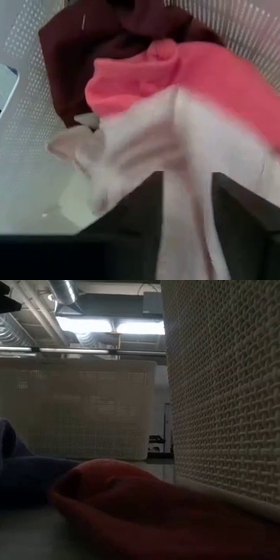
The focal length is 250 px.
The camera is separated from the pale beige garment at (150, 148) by 141 mm.
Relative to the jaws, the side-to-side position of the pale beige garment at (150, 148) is 19 mm to the left.
